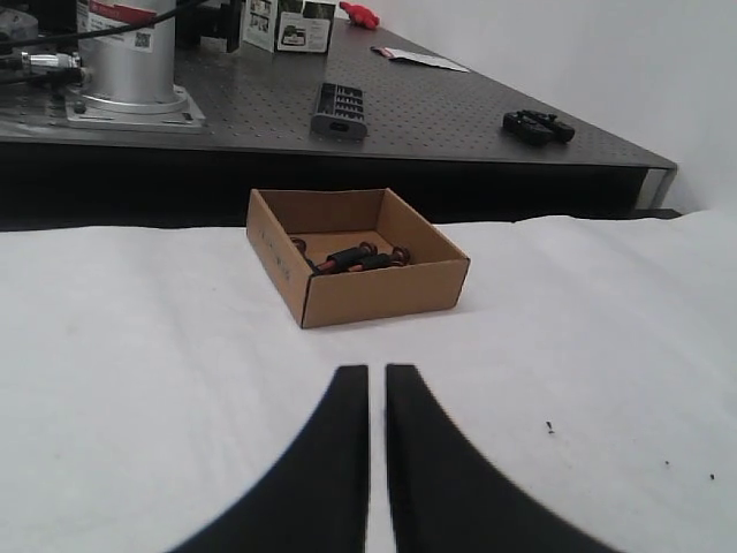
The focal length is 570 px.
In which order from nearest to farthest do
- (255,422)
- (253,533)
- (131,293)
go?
1. (253,533)
2. (255,422)
3. (131,293)

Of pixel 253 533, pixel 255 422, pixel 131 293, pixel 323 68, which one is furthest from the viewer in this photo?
pixel 323 68

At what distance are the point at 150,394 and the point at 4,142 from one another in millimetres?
280

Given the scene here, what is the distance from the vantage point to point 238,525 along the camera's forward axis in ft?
0.21

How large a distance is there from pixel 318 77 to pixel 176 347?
63.7cm

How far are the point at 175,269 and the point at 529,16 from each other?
901mm

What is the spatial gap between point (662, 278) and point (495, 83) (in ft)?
2.17

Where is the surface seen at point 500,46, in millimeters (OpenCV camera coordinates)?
(266, -417, 1163)

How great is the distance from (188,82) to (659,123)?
69.4 centimetres

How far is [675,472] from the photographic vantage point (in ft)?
1.24

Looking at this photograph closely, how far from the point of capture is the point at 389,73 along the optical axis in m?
1.06

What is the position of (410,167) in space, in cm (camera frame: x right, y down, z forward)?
(4.8, -9.9, 66.6)

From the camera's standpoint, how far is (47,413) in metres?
0.32

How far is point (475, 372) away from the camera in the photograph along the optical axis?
1.404 feet

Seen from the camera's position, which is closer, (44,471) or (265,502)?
(265,502)

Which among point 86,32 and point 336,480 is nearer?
point 336,480

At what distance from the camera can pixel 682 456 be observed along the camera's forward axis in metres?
0.39

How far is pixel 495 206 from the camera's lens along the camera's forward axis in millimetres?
752

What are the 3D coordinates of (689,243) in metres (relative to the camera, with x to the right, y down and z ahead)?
(0.417, -0.011, 0.748)

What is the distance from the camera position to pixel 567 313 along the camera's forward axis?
0.53 m

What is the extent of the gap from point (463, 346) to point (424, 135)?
0.37m

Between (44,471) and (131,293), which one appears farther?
(131,293)

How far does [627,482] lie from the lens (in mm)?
361
